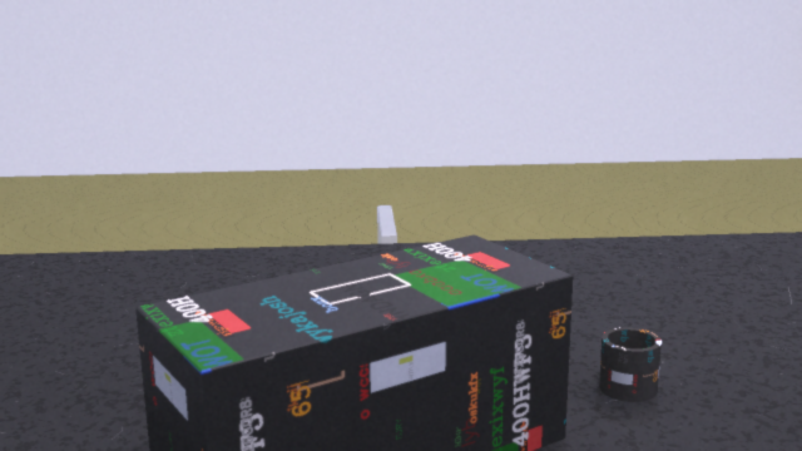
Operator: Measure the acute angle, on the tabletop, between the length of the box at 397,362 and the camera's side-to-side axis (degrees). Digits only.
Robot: 33
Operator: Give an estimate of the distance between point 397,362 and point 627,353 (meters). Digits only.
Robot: 0.21
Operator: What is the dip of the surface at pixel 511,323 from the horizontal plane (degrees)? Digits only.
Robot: 90
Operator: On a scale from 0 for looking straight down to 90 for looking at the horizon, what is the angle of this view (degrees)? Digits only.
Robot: 73
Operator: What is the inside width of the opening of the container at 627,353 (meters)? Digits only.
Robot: 0.03
